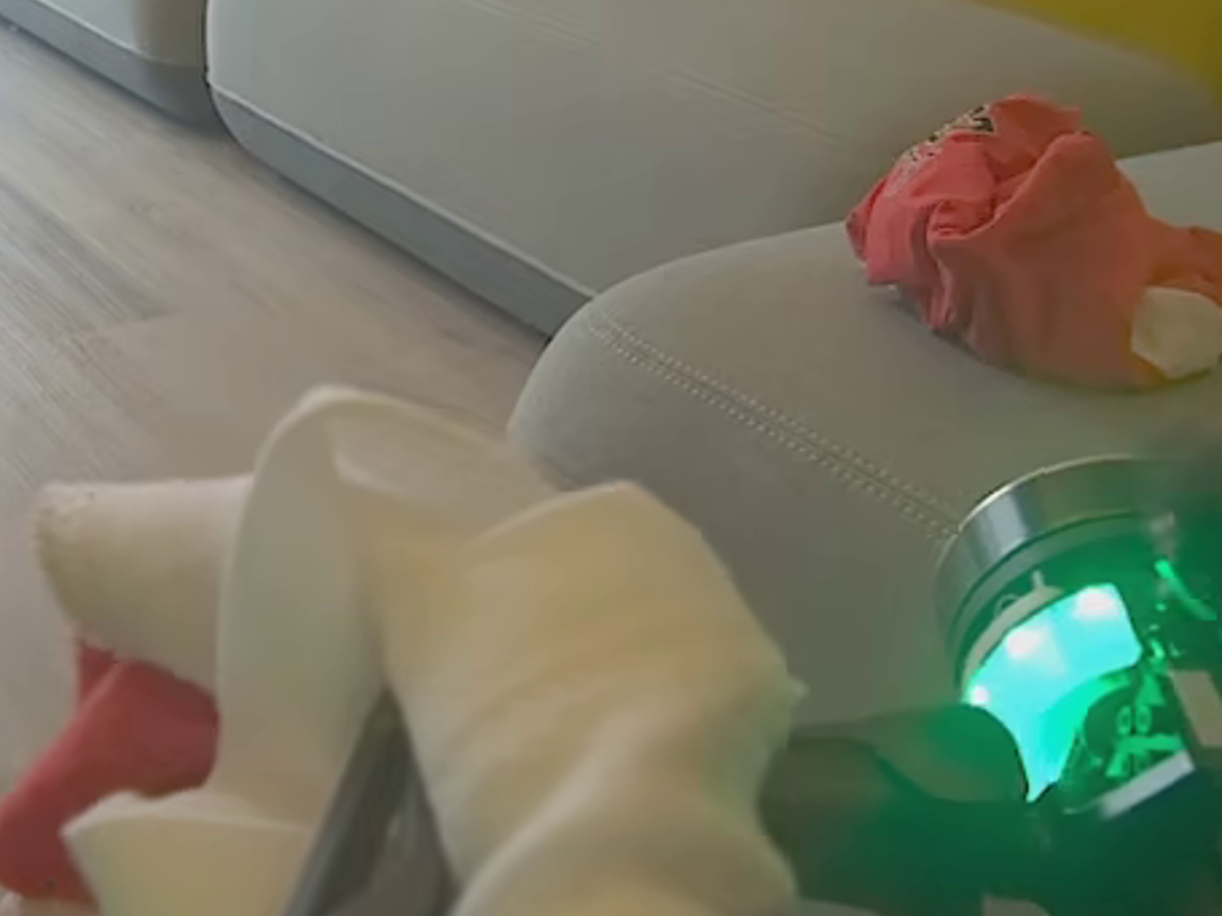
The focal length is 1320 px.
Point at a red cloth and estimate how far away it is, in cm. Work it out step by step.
Pixel: (1013, 232)
Edges: (981, 356), (1124, 175)
Size in pixels = √((1124 − 981)² + (356 − 175)²) = 231 px
Physical size ≈ 9.9 cm
Distance = focal length × physical size / size in pixels = 1320 × 9.9 / 231 = 56.6 cm
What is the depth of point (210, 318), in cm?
144.9
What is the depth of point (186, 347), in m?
1.39
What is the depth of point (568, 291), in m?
1.34
